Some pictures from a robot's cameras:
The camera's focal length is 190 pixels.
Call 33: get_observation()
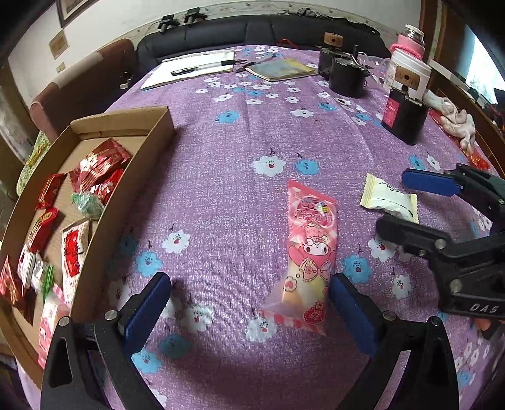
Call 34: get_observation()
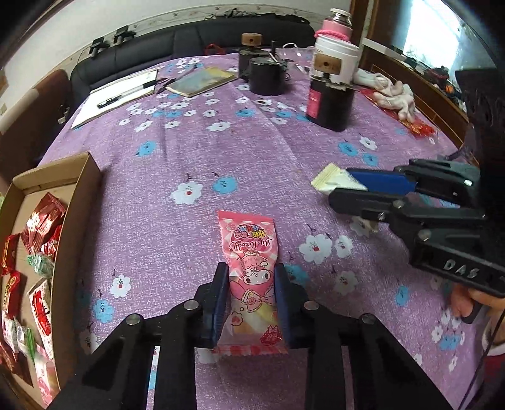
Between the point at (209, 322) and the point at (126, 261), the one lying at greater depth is the point at (126, 261).
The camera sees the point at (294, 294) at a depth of 8.8 cm.
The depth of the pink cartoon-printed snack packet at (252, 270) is 11.3 cm.
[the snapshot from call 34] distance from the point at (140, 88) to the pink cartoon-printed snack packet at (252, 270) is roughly 39.7 cm
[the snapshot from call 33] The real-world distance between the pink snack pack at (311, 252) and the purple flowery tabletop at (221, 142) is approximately 13.0 cm.
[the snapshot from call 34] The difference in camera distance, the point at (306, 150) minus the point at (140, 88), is -9.0 cm.
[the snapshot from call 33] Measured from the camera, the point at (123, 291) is 11.2 cm away.
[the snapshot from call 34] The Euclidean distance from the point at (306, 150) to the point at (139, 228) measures 17.4 cm.
